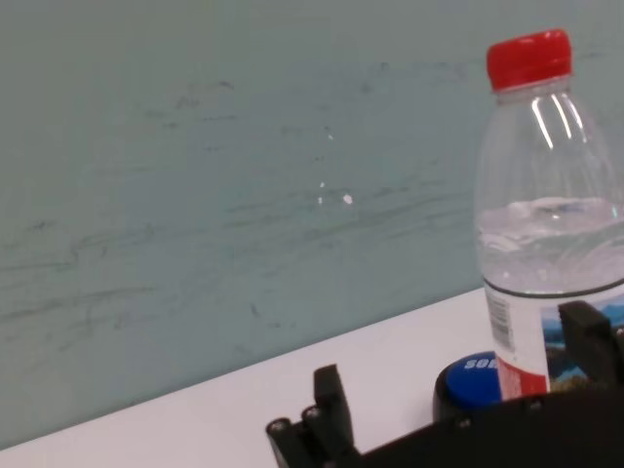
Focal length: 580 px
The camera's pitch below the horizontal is 14 deg.
